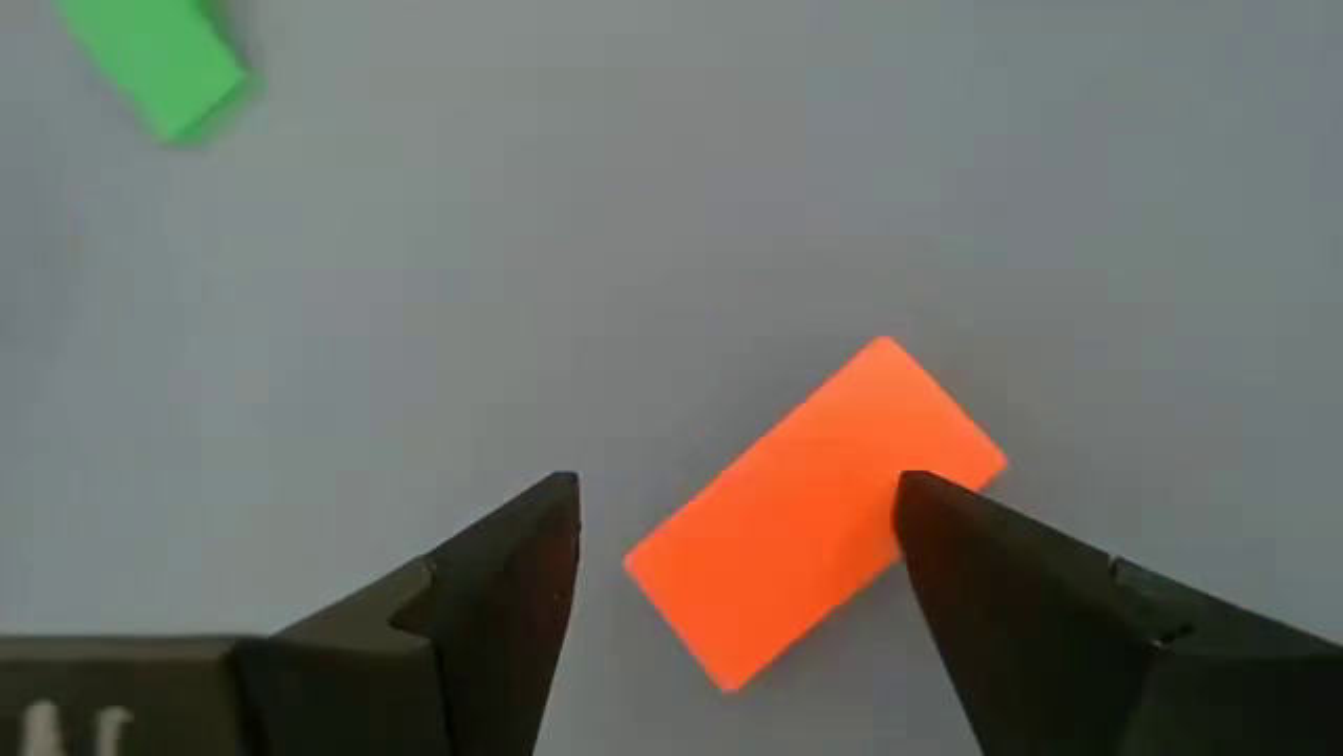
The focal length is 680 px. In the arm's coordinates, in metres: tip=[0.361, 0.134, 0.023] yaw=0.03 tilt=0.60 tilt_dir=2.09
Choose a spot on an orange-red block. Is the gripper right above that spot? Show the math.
Orange-red block: pixel (777, 544)
Going straight down, the gripper lands at: (745, 496)
Offset right in the picture ≈ 0.005 m
Offset up in the picture ≈ -0.008 m
Picture right, in the arm's axes = (cos(yaw), sin(yaw)) = (cos(0.03), sin(0.03)) = (1.000, 0.030)
Picture up, in the arm's axes = (-sin(yaw), cos(yaw)) = (-0.030, 1.000)
Move = offset right × picture right + offset up × picture up = 0.005 × (1.000, 0.030) + (-0.008) × (-0.030, 1.000) = (0.005, -0.008) m
New position = tip + move = (0.361, 0.134) + (0.005, -0.008) = (0.366, 0.126) m
Length of the move = √(0.005² + (-0.008)²) = 0.009 m
Lined up (within 0.02 m)? 0.009 < 0.02, so yes
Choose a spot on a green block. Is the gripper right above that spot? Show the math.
Green block: pixel (152, 40)
Going straight down, the gripper lands at: (745, 496)
Offset right in the picture ≈ -0.156 m
Offset up in the picture ≈ 0.117 m
Picture right, in the arm's axes = (cos(yaw), sin(yaw)) = (cos(0.03), sin(0.03)) = (1.000, 0.030)
Picture up, in the arm's axes = (-sin(yaw), cos(yaw)) = (-0.030, 1.000)
Move = offset right × picture right + offset up × picture up = -0.156 × (1.000, 0.030) + 0.117 × (-0.030, 1.000) = (-0.160, 0.112) m
New position = tip + move = (0.361, 0.134) + (-0.160, 0.112) = (0.201, 0.246) m
Length of the move = √((-0.160)² + 0.112²) = 0.195 m
Lined up (within 0.02 m)? 0.195 ≥ 0.02, so no
